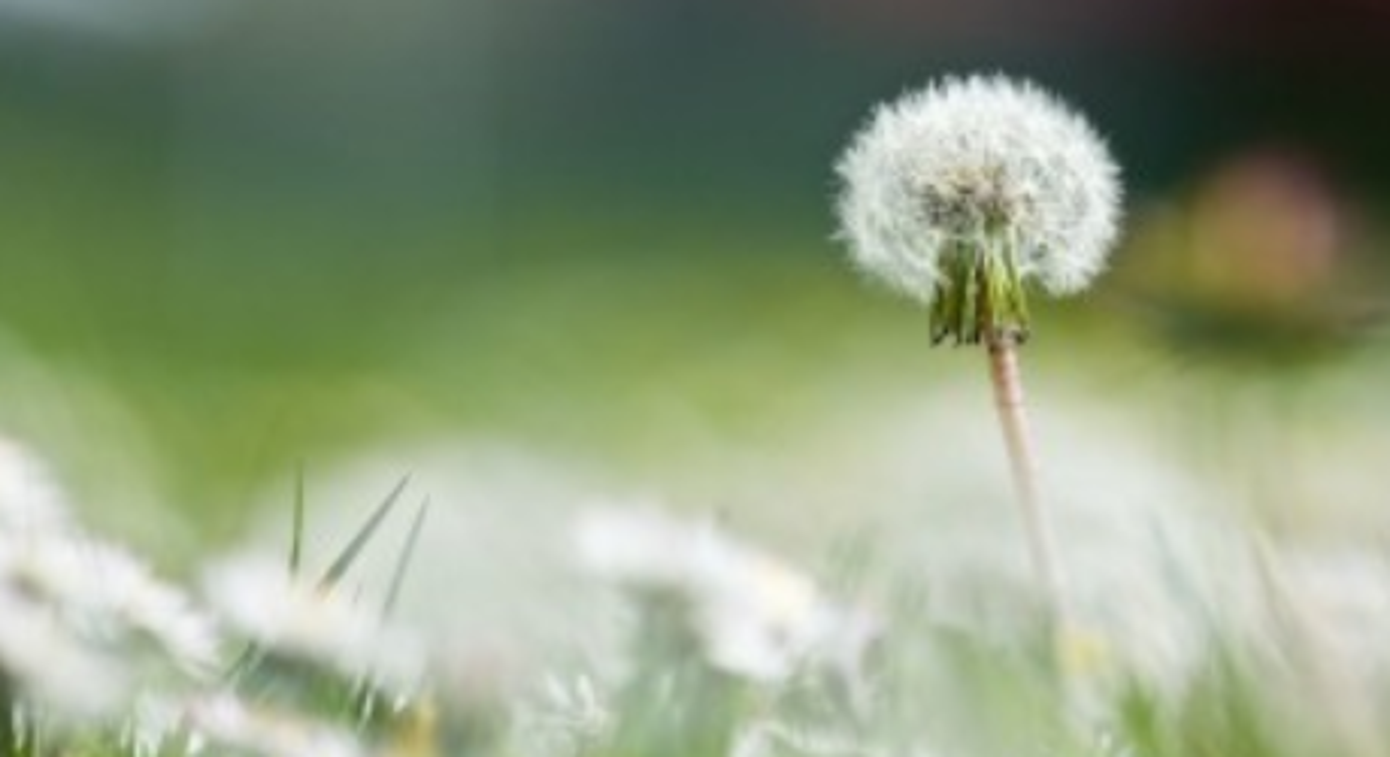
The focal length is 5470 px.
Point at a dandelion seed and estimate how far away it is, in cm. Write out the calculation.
Pixel: (985, 228)
Edge pixels: (955, 83), (1058, 616)
Size in pixels = sqrt((1058 - 955)^2 + (616 - 83)^2) = 543 px
Physical size: about 6.9 cm
Depth = focal length * physical size / size in pixels = 5470 * 6.9 / 543 = 69.5 cm
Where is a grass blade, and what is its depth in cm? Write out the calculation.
Pixel: (404, 561)
Edge pixels: (383, 619), (428, 498)
Size in pixels = sqrt((428 - 383)^2 + (619 - 498)^2) = 129 px
Physical size: about 1.6 cm
Depth = focal length * physical size / size in pixels = 5470 * 1.6 / 129 = 67.8 cm
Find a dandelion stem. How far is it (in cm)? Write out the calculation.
Pixel: (1025, 467)
Edge pixels: (997, 331), (1055, 628)
Size in pixels = sqrt((1055 - 997)^2 + (628 - 331)^2) = 303 px
Physical size: about 3.7 cm
Depth = focal length * physical size / size in pixels = 5470 * 3.7 / 303 = 66.8 cm
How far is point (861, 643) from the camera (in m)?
0.726
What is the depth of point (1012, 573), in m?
0.791
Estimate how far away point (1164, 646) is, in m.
0.726
